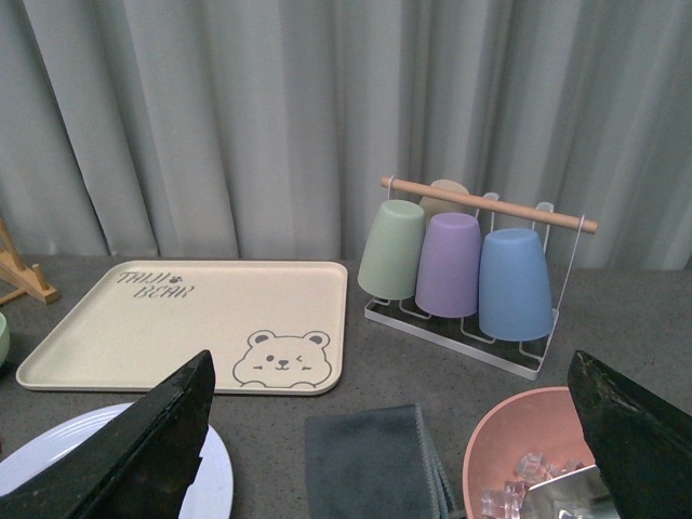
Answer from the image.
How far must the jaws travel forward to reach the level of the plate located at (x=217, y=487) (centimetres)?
14.0 centimetres

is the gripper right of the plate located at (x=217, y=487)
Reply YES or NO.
YES

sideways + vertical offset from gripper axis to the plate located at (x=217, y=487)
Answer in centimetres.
left 11.6 centimetres and down 27.0 centimetres

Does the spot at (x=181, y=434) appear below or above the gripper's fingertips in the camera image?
below

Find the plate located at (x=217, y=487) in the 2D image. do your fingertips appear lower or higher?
higher

